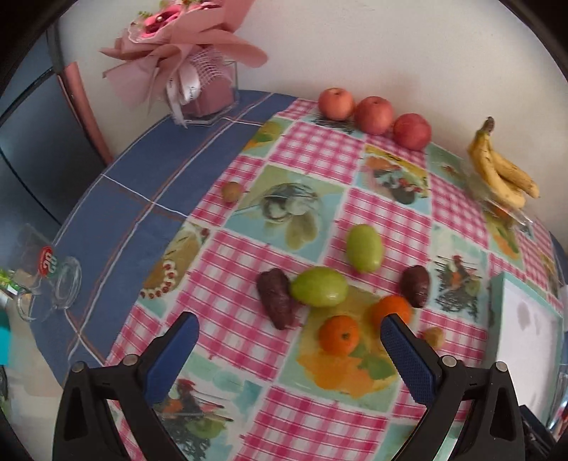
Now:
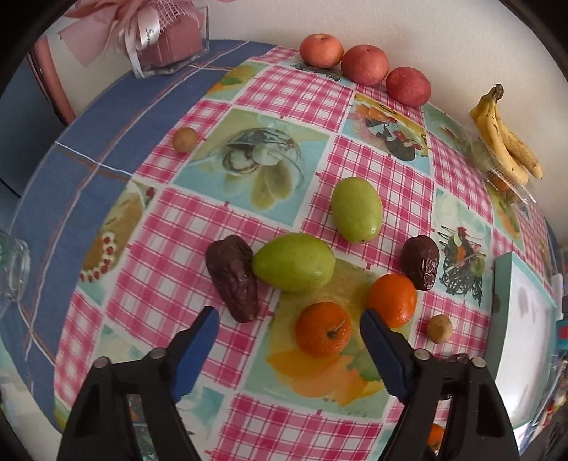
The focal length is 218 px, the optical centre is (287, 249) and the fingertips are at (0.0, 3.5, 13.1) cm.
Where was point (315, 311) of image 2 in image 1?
[333, 321]
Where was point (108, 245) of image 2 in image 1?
[169, 271]
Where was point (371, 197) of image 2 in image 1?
[376, 239]
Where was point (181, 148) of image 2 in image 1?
[229, 198]
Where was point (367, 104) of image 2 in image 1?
[375, 155]
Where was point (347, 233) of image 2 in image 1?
[357, 267]
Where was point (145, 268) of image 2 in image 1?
[203, 290]
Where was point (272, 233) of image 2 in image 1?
[302, 267]
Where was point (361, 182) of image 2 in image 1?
[368, 228]
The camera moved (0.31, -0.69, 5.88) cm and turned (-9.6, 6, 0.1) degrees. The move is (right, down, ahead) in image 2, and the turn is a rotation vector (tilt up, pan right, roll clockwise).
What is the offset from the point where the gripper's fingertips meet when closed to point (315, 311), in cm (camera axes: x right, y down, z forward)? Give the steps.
In image 1: (333, 321)
Lens distortion: too large to triangulate
Depth ≈ 12.4 cm
Right of the camera = (x − centre x) × depth / focal length = (315 − 287) × 12.4 / 218 = 1.6 cm
Down from the camera = (y − centre y) × depth / focal length = (311 − 249) × 12.4 / 218 = 3.5 cm
From the fingertips = (right, down, depth) − fingertips = (1.6, 3.5, 12.4) − (0.0, 3.5, 13.1) = (1.6, 0.0, -0.7) cm
Would the fingertips close on that exact spot? yes
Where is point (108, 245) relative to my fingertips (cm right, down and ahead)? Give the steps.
In image 1: (169, 271)
Lens distortion: too large to triangulate
Depth ≈ 14.1 cm
Right of the camera ≈ -15.5 cm
Down from the camera ≈ -0.4 cm
From the fingertips = (right, down, depth) − fingertips = (-15.5, -0.4, 14.1) − (0.0, 3.5, 13.1) = (-15.5, -3.9, 1.0) cm
Would the fingertips close on that exact spot? no
